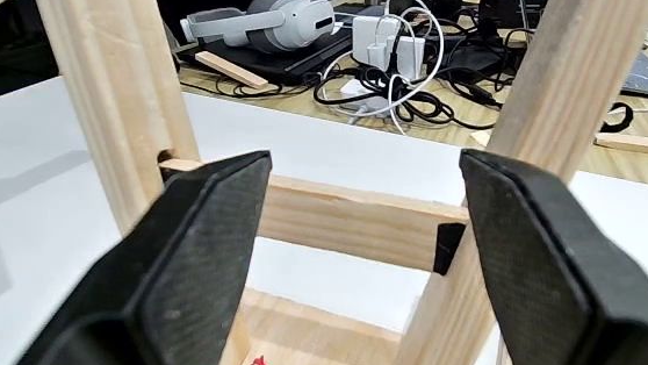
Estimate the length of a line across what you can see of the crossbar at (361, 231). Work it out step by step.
Real size ≈ 2.7 cm
Edge pixels: (357, 256), (369, 192)
Size in pixels = √((369 - 357)² + (256 - 192)²) = 65 px
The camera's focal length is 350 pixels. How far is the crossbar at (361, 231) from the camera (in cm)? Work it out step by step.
Depth = focal length × real size / size in pixels = 350 × 2.7 / 65 = 14.5 cm
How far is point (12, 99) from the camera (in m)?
0.506
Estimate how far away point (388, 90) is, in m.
0.496
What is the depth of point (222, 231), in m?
0.073
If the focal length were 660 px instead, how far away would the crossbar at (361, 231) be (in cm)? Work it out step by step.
Depth = focal length × real size / size in pixels = 660 × 2.7 / 65 = 27.4 cm
